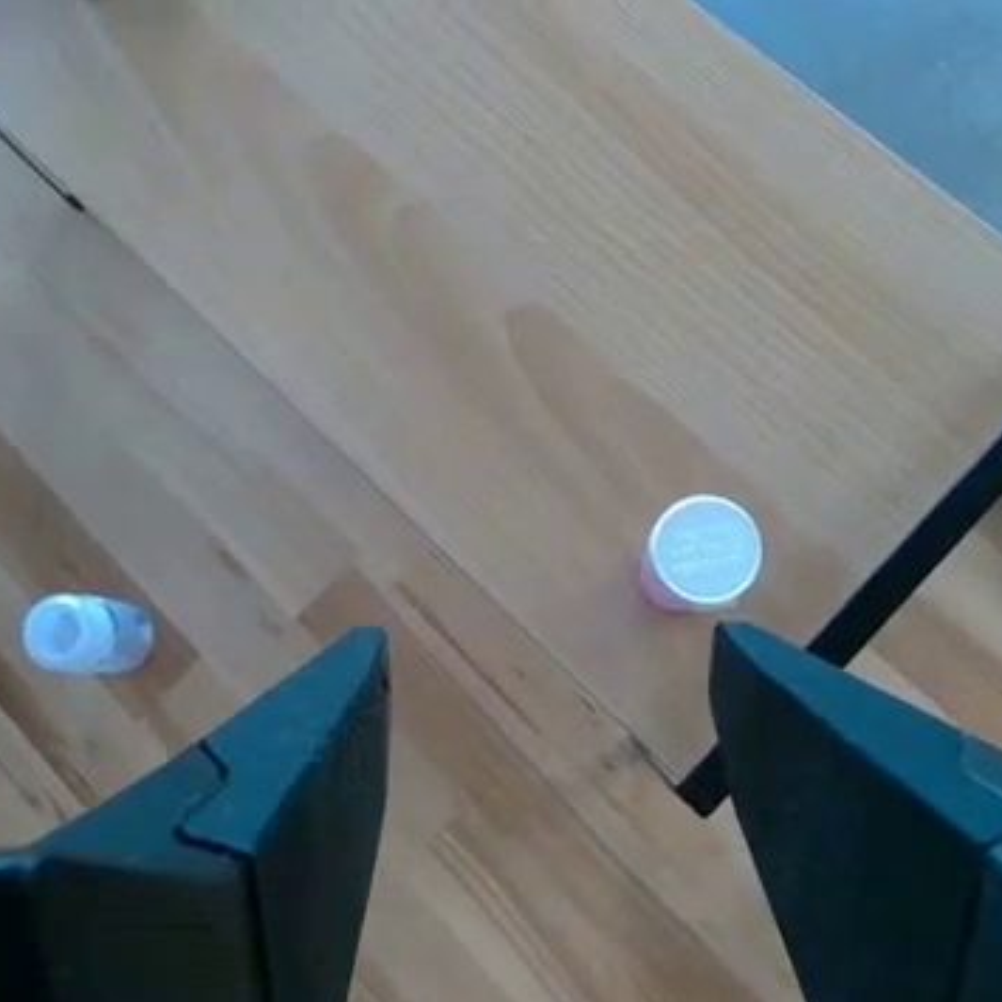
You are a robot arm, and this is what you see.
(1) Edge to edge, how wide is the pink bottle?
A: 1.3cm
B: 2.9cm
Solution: B
